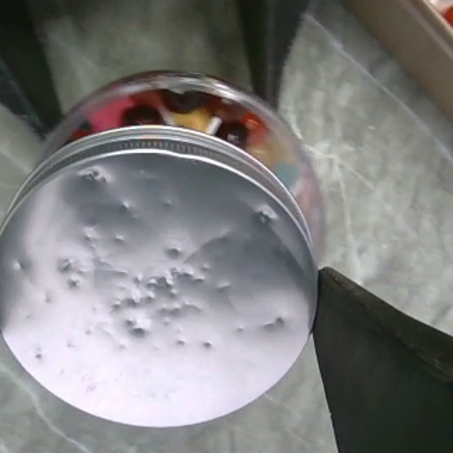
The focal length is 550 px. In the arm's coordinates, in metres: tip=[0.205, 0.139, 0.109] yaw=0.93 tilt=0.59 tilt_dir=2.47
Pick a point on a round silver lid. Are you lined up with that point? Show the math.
Round silver lid: at (153, 271)
Going straight down, the gripper lands at: (152, 280)
Error right in the picture ≈ 0.001 m
Error up in the picture ≈ 0.009 m
Picture right, in the arm's axes = (cos(yaw), sin(yaw)) = (cos(0.93), sin(0.93)) = (0.598, 0.802)
Picture up, in the arm's axes = (-sin(yaw), cos(yaw)) = (-0.802, 0.598)
Move = error right * picture right + error up * picture up = 0.001 * (0.598, 0.802) + 0.009 * (-0.802, 0.598) = (-0.007, 0.006) m
Goal = tip + move = (0.205, 0.139) + (-0.007, 0.006) = (0.198, 0.145) m
Length of the move = sqrt((-0.007)^2 + 0.006^2) = 0.009 m
Lined up (within 0.02 m)? 0.009 < 0.02, so yes
